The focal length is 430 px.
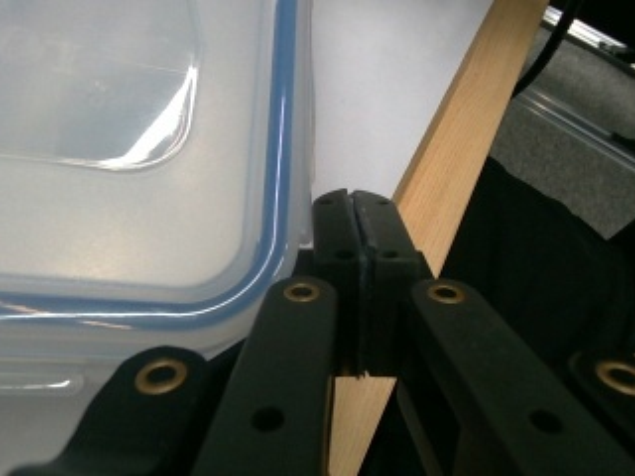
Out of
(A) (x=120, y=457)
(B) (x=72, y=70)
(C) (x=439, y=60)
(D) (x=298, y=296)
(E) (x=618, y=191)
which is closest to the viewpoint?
(A) (x=120, y=457)

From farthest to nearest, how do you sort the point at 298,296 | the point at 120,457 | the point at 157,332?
the point at 157,332, the point at 298,296, the point at 120,457

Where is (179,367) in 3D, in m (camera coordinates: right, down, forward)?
(-0.020, 0.019, 0.063)

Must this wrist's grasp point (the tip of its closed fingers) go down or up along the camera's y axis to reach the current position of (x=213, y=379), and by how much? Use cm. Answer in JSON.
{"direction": "down", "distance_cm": 2.5}

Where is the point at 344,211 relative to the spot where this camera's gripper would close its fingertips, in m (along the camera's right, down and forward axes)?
(0.002, -0.002, 0.005)

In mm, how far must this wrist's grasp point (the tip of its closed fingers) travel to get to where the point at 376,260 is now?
25

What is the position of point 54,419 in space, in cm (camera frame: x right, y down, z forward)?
(-6.3, 4.4, 10.3)

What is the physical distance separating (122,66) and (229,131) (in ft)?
0.165

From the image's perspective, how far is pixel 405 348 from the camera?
8.4 cm

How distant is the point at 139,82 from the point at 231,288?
9.5cm

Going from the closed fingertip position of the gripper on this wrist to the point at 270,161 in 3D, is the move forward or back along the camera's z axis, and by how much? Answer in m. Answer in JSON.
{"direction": "forward", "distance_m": 0.056}

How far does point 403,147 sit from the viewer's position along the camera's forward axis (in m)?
0.187

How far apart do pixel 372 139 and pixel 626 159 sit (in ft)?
3.293

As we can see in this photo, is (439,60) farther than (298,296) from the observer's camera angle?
Yes

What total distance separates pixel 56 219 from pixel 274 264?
2.85 inches

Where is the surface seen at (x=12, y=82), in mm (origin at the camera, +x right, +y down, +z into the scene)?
(-111, -57, 156)

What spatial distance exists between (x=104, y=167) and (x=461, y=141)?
15.1 centimetres

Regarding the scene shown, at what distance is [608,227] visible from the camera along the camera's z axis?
860mm

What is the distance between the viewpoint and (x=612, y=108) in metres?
0.964

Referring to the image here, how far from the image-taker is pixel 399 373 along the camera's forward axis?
0.284ft

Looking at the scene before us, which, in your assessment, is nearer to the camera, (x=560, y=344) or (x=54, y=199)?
(x=54, y=199)

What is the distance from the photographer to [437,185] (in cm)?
18.6

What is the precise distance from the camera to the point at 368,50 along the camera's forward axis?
20.7cm

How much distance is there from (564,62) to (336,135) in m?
1.063

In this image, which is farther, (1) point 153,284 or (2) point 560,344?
(2) point 560,344

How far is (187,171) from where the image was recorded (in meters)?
0.158

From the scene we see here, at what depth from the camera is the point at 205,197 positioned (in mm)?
153
